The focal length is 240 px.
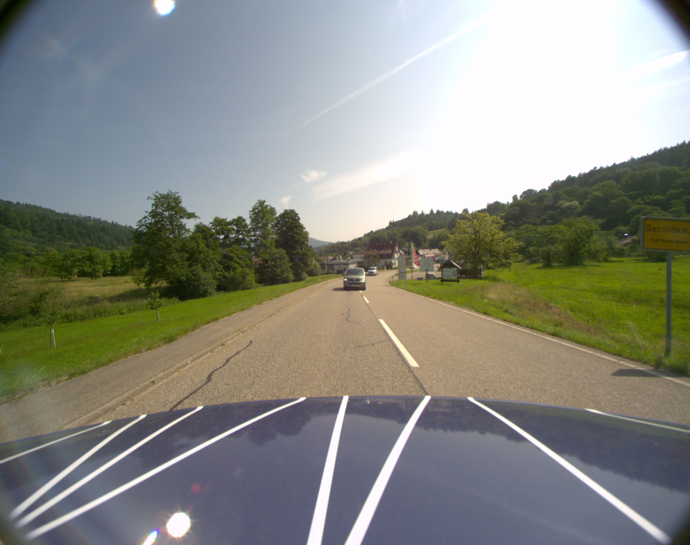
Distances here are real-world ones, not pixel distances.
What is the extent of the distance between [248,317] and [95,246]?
98.7 m

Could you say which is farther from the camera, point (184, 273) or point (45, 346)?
point (184, 273)

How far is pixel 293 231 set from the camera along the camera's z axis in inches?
2710

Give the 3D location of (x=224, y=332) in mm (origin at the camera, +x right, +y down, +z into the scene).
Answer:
(-3472, 1618, 6873)

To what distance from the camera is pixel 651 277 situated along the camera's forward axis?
1193 inches

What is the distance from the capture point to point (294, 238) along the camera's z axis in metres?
68.0

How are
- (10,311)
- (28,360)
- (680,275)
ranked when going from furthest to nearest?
(680,275) → (10,311) → (28,360)

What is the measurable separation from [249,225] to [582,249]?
253 ft

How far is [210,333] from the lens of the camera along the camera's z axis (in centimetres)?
686

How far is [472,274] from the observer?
39356 millimetres

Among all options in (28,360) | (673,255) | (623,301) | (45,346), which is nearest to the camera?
(673,255)

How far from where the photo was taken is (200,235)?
42.9 metres

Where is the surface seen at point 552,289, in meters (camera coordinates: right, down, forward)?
(22.90, 1.55, 26.89)

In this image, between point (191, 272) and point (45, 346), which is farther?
point (191, 272)

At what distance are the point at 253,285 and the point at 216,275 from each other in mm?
9118

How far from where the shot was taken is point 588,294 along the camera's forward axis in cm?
2295

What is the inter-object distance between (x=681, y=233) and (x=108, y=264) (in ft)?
360

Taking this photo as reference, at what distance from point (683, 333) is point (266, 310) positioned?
65.8 ft

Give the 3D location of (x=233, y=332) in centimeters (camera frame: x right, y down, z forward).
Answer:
(-319, 161, 683)

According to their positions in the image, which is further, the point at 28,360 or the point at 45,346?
the point at 45,346

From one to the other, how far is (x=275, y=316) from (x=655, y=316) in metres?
22.3

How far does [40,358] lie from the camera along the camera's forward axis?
12.4 meters

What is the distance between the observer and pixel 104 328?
71.9 ft
